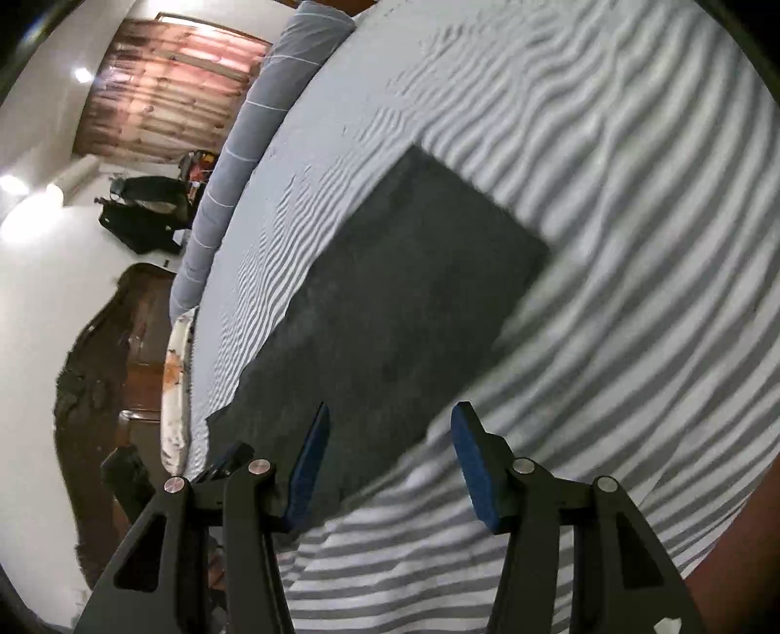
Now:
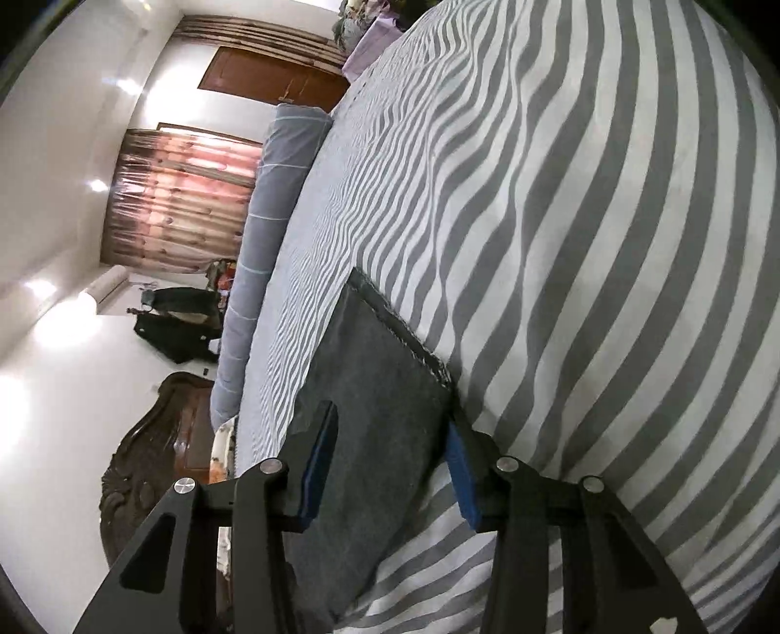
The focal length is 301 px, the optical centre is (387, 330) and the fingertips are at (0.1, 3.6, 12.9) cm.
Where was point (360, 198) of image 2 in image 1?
[417, 90]
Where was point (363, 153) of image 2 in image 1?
[420, 55]
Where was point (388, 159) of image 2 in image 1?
[457, 64]
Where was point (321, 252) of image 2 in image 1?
[353, 132]
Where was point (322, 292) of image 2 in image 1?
[357, 165]
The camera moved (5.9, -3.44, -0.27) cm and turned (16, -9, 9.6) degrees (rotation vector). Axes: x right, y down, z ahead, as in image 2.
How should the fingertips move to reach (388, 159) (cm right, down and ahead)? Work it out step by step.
Match in image 1: (457, 64)
Lens distortion: too large to triangulate
Depth ≈ 20.7 cm
Right of the camera ≈ 0.1 cm
Down from the camera ≈ -13.3 cm
From the fingertips = (right, down, depth) - fingertips = (0.1, -13.3, 20.7) - (0.1, 3.6, 12.9) = (0.0, -16.9, 7.8) cm
Would the fingertips close on that exact spot? no
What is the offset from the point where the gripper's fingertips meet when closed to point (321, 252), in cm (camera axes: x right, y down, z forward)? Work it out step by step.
Match in image 1: (353, 132)
Lens distortion: too large to triangulate
Depth ≈ 31.2 cm
Right of the camera ≈ -7.1 cm
Down from the camera ≈ -8.4 cm
From the fingertips = (right, down, depth) - fingertips = (-7.1, -8.4, 31.2) - (0.1, 3.6, 12.9) = (-7.2, -12.0, 18.3) cm
Would the fingertips close on that exact spot? no
